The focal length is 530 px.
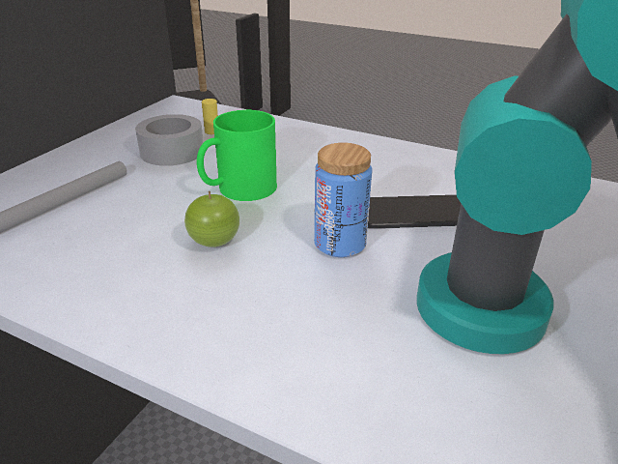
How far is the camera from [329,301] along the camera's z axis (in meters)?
0.602

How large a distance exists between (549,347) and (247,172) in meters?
0.449

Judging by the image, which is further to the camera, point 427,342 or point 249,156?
point 249,156

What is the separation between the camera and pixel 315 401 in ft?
1.591

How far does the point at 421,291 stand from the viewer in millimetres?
569

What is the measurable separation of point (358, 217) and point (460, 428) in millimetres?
268

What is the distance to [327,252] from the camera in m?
0.666

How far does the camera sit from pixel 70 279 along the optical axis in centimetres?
63.0

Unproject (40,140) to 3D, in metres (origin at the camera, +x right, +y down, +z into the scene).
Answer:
(-0.459, -0.156, 0.907)

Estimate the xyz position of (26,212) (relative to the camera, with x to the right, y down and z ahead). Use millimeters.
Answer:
(-385, -27, 725)

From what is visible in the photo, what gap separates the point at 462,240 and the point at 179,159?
20.83 inches

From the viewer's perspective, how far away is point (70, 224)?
0.731 metres

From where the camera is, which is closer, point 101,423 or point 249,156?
point 249,156

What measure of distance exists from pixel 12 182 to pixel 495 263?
0.729 metres

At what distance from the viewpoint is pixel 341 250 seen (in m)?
0.659

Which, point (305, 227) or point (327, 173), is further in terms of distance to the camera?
point (305, 227)

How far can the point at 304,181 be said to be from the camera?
2.768 feet
